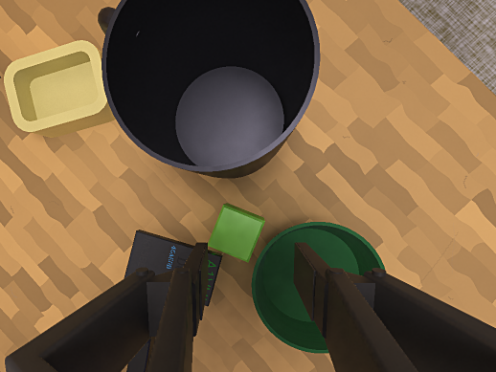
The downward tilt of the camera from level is 89°.
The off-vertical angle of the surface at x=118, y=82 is 0°.
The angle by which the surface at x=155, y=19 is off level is 90°.
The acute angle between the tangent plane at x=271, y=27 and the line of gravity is 0°.
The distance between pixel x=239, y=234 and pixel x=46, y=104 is 18.4 centimetres.
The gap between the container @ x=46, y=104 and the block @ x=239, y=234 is 11.1 centimetres.
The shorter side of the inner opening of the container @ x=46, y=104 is 3.9 centimetres.
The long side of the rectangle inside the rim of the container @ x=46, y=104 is 6.2 centimetres.
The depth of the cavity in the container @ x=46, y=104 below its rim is 1.7 centimetres.
